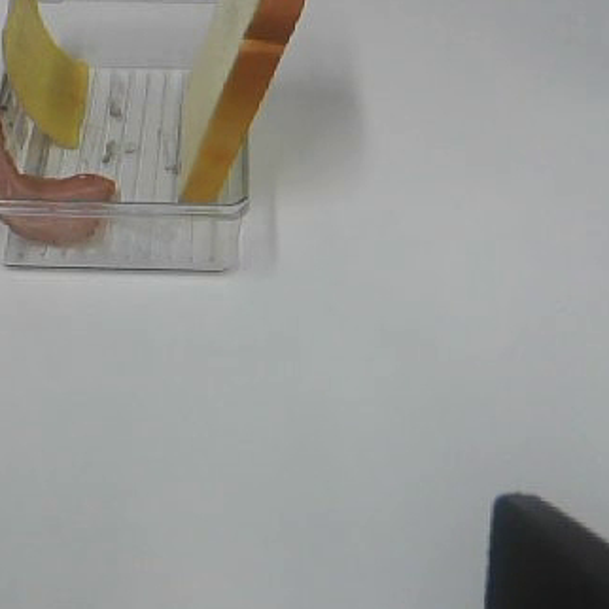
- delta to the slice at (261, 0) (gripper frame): Right by 37 mm, up by 57 mm and forward by 342 mm.
